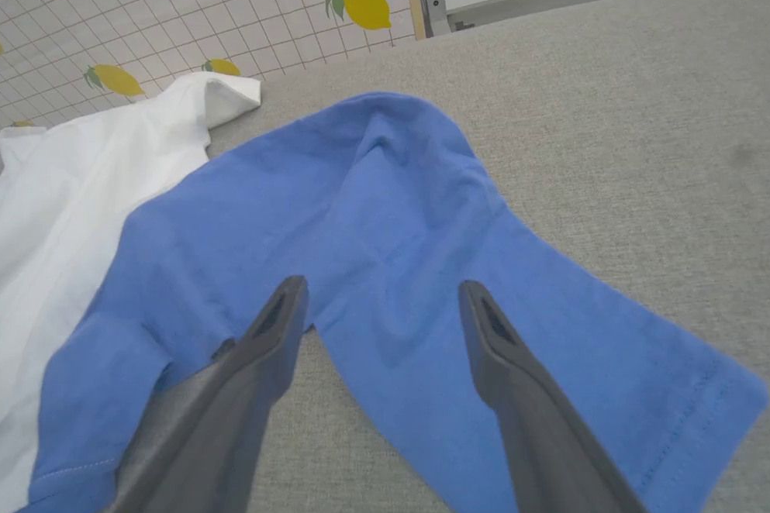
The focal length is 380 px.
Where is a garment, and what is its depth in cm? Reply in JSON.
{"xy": [353, 201], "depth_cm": 16.6}
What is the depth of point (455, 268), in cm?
16.8
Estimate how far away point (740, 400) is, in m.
0.122
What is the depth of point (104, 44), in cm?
80.6
